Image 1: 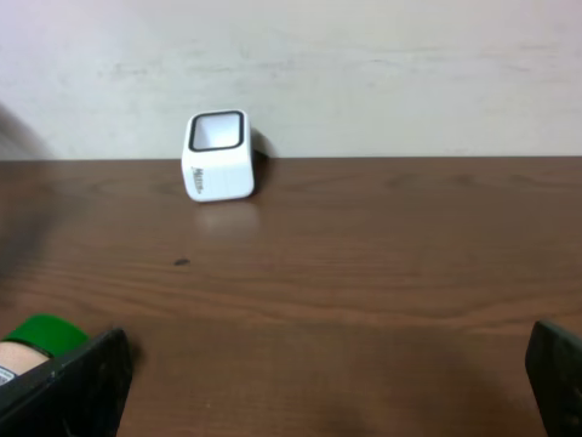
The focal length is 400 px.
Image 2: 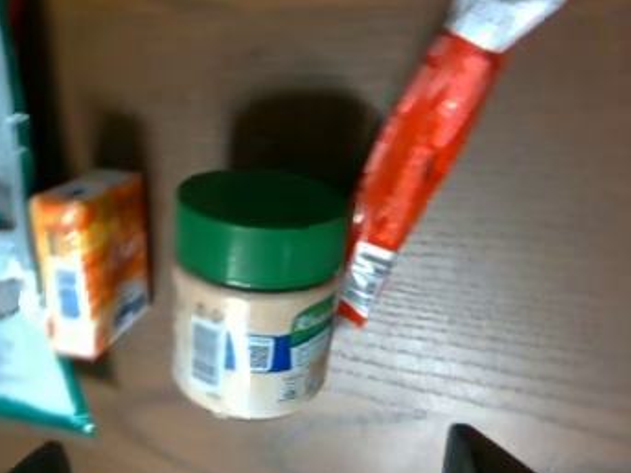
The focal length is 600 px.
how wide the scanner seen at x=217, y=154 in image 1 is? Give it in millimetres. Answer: 91
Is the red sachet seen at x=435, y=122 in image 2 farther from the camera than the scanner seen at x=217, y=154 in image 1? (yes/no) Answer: no
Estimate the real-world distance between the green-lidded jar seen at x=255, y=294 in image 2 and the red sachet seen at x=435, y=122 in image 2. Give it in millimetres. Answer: 87
